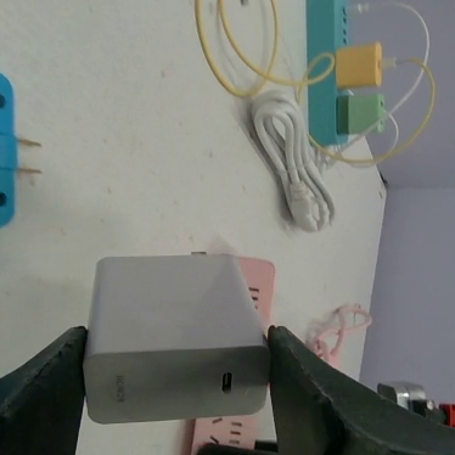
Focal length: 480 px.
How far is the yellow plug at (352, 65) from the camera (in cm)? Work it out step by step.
Actual size ≈ 4.5 cm
Edge pixels: (336, 65), (381, 65)
Size in pixels = 381 − 336 = 45 px
Distance = focal length × actual size / size in pixels = 480 × 4.5 / 45 = 48.0 cm
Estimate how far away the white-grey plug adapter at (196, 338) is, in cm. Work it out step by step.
Actual size ≈ 5.0 cm
Edge pixels: (87, 340), (264, 337)
Size in pixels = √((264 − 87)² + (340 − 337)²) = 177 px
Distance = focal length × actual size / size in pixels = 480 × 5.0 / 177 = 13.6 cm
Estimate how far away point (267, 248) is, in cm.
45.3
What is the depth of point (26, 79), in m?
0.217
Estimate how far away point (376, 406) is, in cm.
8.5
